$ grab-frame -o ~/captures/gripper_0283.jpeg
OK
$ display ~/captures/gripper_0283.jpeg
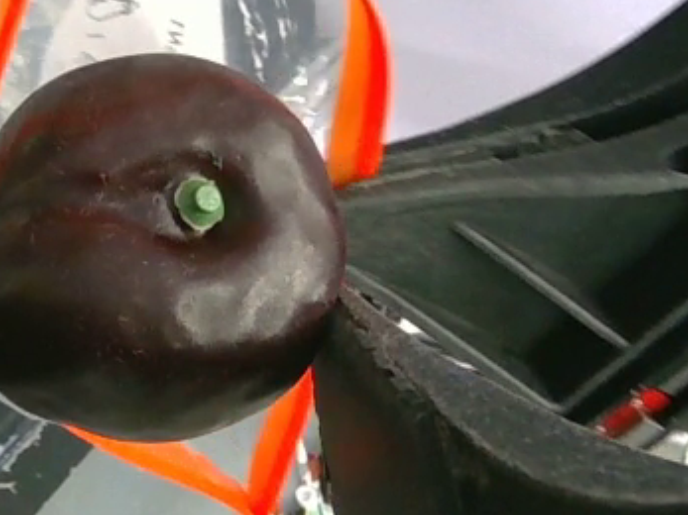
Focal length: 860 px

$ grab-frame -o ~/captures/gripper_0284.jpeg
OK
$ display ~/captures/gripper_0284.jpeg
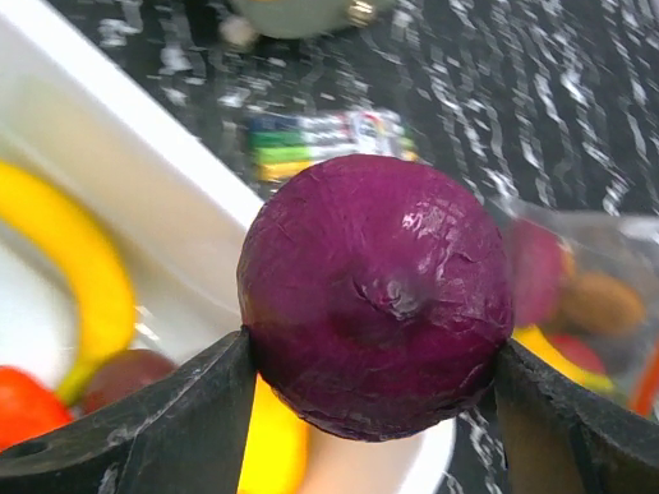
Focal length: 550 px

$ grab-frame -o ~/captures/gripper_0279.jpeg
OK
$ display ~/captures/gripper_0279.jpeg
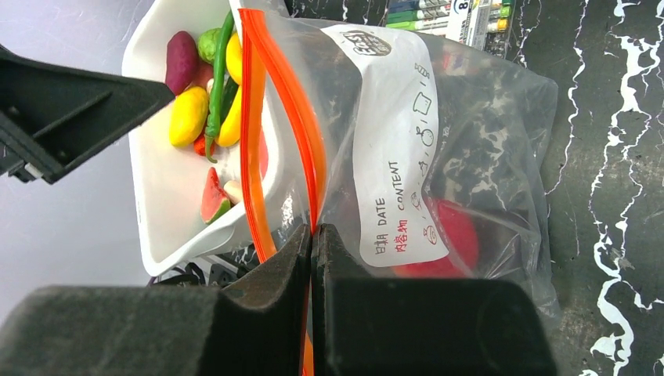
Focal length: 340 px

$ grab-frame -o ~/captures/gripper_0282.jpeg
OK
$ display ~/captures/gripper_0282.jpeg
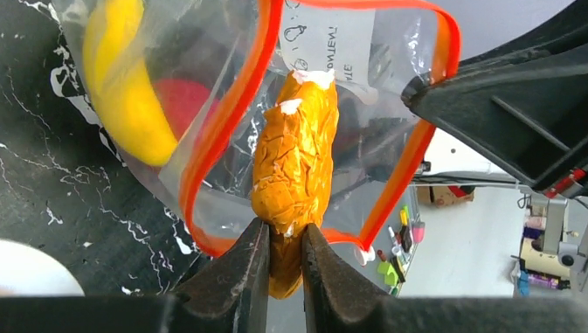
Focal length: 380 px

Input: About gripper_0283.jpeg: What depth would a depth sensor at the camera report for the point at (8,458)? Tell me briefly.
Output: 17.8 in or so.
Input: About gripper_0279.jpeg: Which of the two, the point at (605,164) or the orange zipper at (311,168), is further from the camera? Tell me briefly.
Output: The point at (605,164).
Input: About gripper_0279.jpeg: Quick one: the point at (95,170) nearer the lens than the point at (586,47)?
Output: No
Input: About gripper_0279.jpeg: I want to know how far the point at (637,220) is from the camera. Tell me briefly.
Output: 10.2 in, roughly.
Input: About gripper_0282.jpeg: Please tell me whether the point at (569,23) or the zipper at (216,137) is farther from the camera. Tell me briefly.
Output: Farther: the point at (569,23)
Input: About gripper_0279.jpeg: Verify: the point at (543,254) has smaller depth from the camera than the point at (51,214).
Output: Yes
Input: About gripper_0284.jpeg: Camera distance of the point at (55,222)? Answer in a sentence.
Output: Its depth is about 12.6 in.
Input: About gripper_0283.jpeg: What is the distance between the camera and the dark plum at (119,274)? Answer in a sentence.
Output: The dark plum at (119,274) sits about 4.4 in away.
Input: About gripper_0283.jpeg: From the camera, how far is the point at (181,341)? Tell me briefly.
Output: 4.5 in, roughly.
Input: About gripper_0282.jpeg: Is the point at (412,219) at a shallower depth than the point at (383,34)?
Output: No
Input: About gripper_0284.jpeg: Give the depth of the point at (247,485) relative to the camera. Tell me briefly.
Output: About 11.7 in.
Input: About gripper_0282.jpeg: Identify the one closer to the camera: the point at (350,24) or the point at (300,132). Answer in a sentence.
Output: The point at (300,132) sits closer.
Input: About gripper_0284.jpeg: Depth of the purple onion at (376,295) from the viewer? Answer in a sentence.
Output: It's about 4.6 in away.
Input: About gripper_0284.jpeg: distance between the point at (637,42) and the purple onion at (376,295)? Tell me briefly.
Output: roughly 29.7 in
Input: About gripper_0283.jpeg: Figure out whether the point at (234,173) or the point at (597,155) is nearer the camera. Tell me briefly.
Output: the point at (234,173)
